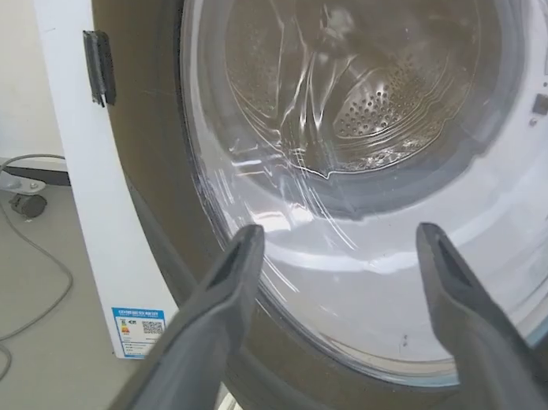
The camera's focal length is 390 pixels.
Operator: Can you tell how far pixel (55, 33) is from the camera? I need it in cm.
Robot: It's roughly 38 centimetres from the lens.
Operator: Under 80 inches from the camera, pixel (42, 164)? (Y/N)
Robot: Y
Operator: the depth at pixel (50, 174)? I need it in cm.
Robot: It's roughly 110 centimetres from the lens.
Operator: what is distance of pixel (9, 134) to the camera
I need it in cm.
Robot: About 106 centimetres.
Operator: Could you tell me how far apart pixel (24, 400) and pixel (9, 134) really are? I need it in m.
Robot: It comes to 0.70 metres.
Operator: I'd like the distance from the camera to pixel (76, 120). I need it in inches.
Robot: Close to 17 inches.
